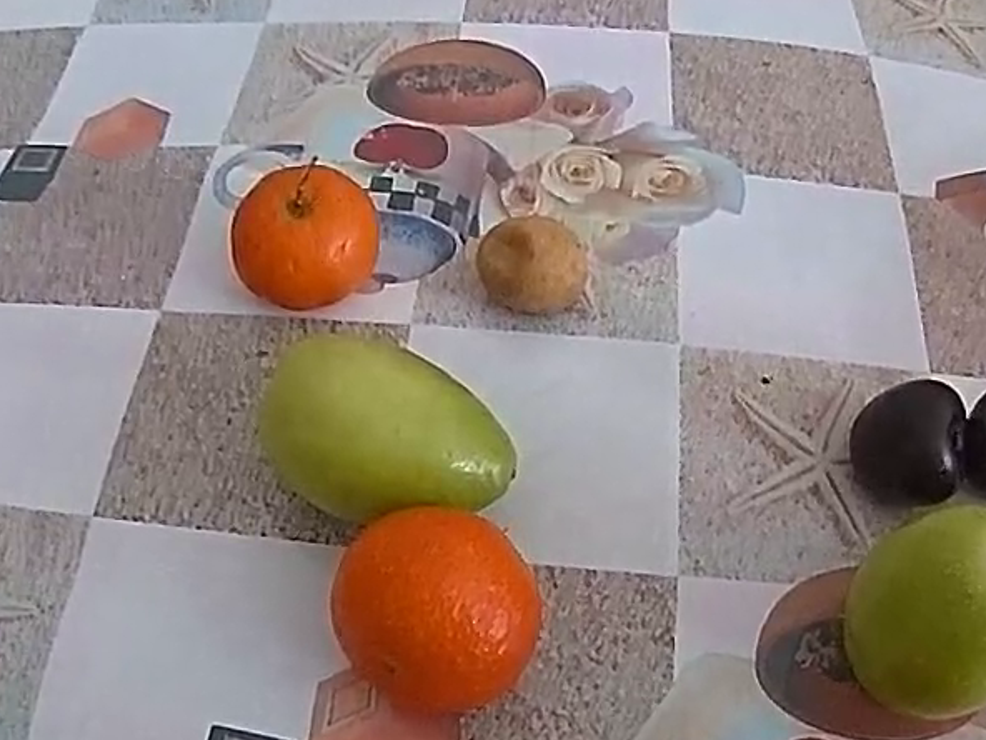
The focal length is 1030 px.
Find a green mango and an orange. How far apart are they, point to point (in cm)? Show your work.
Green mango: at (365, 429), depth ≈ 19.9 cm
Orange: at (438, 610), depth ≈ 17.9 cm
Offset across the image ≈ 3.5 cm
Depth offset = 19.9 − 17.9 = 2.0 cm
Straight-line distance = √(offset across the image² + depth offset²) = √(3.5² + 2.0²) = 4.0 cm
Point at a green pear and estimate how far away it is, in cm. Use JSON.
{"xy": [948, 610], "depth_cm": 15.9}
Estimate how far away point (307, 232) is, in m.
0.236
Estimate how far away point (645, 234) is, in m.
0.261
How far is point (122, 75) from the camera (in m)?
0.312
